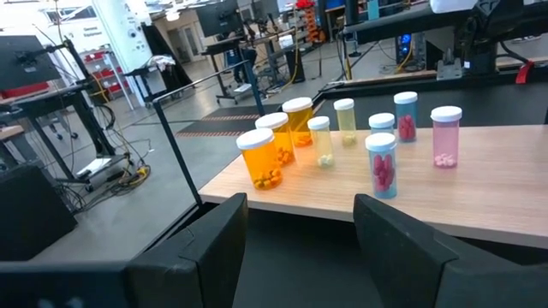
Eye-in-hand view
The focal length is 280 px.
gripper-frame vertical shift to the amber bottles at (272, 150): Down: 5 cm.
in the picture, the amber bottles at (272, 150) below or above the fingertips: Above.
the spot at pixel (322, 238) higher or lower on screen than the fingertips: Lower.
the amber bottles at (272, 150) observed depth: 34 cm.
